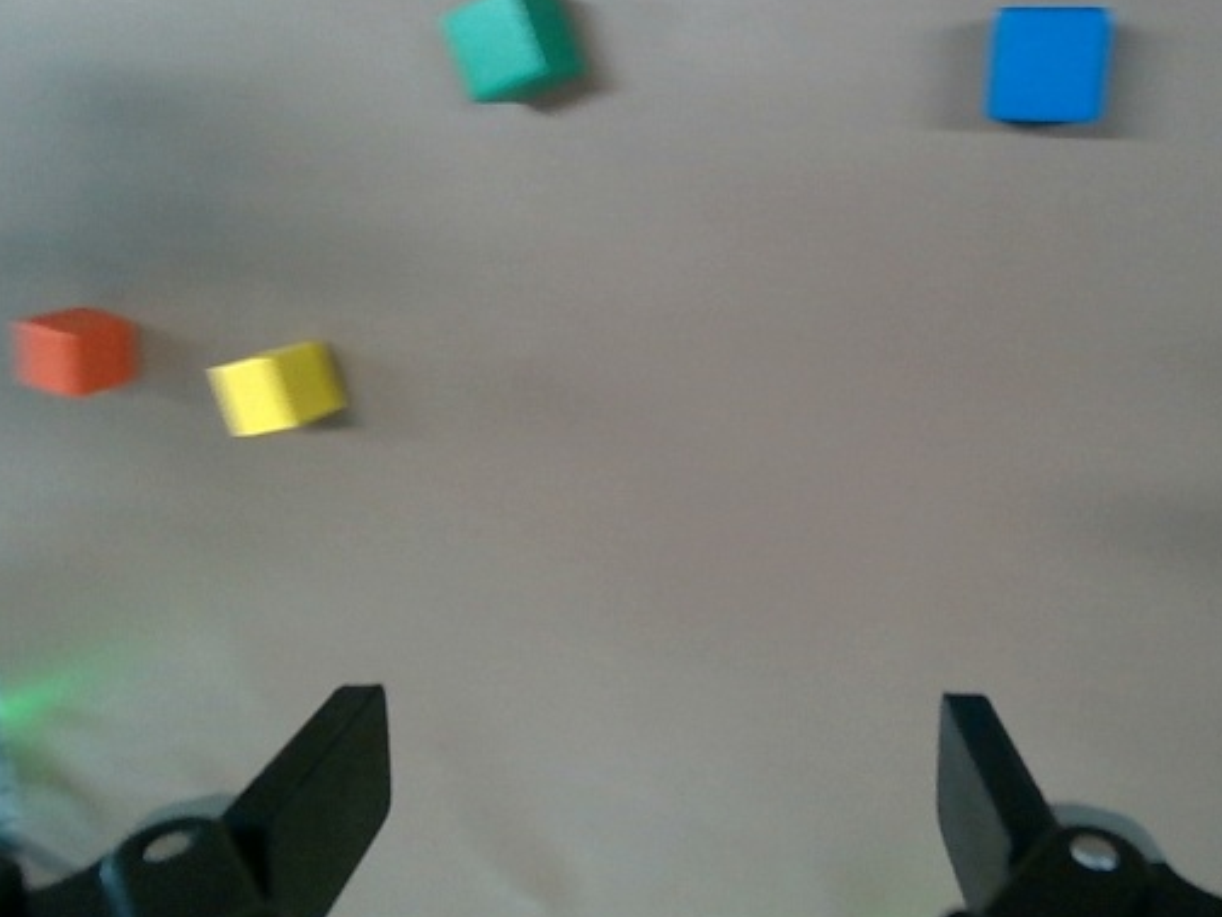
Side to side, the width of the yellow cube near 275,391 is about 2.0 inches.
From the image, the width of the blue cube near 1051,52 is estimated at 2.0 inches.
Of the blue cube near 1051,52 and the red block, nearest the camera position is the blue cube.
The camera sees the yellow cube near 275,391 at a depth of 24.5 inches.
